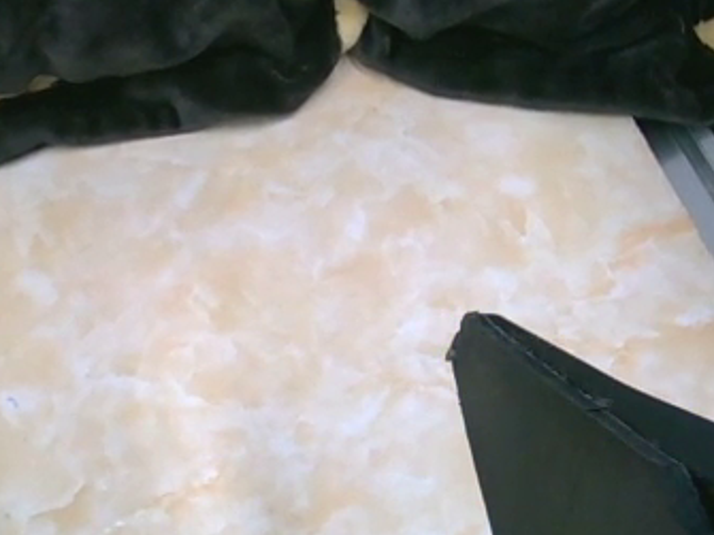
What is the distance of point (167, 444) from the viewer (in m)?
0.378

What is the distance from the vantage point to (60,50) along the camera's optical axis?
403mm

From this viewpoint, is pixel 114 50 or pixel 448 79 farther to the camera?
pixel 448 79

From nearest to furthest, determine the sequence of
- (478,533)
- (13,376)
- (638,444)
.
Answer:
(638,444) → (478,533) → (13,376)

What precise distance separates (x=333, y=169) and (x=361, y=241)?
43mm

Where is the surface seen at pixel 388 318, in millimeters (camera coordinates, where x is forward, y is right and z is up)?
(409, 12, -22)

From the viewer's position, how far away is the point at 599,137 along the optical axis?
0.458 metres

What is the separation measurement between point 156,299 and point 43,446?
0.267 ft

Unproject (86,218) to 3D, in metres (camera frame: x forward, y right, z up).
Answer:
(0.436, -0.132, 0.024)

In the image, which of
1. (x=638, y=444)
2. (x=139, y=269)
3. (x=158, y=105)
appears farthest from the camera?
(x=158, y=105)

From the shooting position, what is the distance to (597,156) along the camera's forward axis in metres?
0.452

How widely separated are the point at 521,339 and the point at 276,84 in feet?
1.128

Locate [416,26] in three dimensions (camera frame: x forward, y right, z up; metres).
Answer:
(0.455, 0.028, 0.118)

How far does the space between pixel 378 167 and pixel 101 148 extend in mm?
141

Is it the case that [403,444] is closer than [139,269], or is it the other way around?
[403,444]

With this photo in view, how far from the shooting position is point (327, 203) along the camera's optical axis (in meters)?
0.440

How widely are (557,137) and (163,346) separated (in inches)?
8.37

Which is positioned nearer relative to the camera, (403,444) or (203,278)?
(403,444)

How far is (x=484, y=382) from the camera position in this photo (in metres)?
0.141

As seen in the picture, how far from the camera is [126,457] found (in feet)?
1.231

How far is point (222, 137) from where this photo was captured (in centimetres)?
46.1

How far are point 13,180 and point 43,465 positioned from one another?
6.06 inches

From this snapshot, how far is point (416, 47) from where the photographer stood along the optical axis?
468 mm
